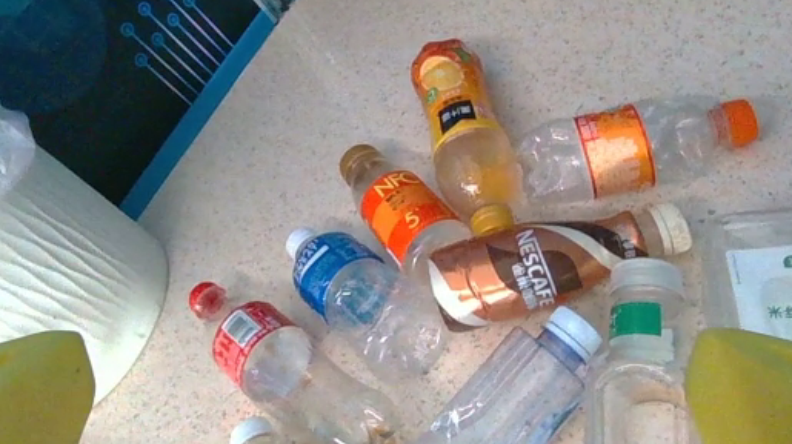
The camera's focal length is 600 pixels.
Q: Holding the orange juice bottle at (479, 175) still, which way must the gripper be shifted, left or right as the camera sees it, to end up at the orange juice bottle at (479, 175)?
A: right
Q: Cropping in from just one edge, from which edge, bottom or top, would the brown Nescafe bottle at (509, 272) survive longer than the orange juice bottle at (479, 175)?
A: top
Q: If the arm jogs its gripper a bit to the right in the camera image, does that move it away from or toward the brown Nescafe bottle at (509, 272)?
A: toward
